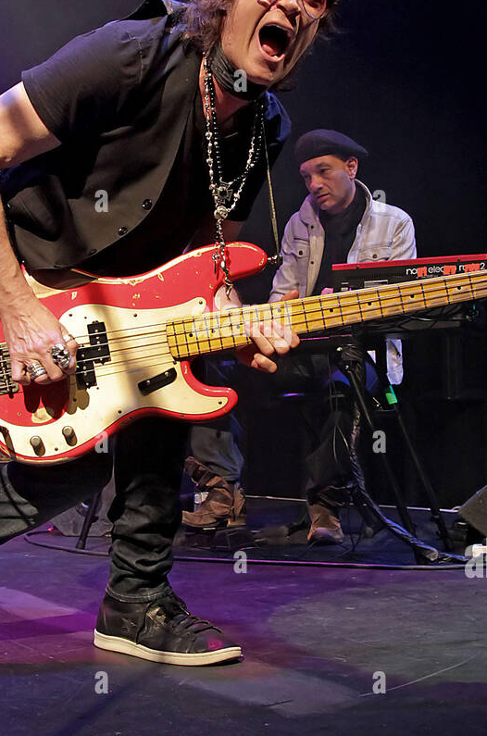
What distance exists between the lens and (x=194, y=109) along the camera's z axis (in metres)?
2.36

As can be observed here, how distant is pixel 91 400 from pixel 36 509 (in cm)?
32

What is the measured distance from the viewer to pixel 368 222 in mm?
5698

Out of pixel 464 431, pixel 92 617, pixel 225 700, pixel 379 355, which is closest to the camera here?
pixel 225 700

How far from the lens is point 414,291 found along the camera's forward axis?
272cm

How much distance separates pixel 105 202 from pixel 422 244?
15.5ft

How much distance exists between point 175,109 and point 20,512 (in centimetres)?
109

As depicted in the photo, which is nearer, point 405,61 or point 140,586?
point 140,586

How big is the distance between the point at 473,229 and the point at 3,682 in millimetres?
5144

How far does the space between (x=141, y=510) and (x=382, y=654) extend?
751 millimetres

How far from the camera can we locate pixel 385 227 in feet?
18.5

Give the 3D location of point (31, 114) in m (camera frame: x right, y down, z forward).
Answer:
(-0.48, -0.57, 2.11)

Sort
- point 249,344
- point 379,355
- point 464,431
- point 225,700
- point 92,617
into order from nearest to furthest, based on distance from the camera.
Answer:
point 225,700 < point 249,344 < point 92,617 < point 379,355 < point 464,431

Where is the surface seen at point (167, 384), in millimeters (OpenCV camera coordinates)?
(-194, 42, 2385)

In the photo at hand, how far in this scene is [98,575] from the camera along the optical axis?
3763 millimetres

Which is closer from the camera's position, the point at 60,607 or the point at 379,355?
the point at 60,607

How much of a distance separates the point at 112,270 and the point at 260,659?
109 centimetres

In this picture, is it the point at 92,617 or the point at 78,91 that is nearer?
the point at 78,91

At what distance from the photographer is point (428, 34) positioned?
21.6 feet

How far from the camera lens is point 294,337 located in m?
2.41

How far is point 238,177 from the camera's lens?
2518 mm

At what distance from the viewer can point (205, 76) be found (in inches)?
92.3

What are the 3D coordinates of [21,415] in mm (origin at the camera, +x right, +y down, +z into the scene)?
(-548, 117, 2322)
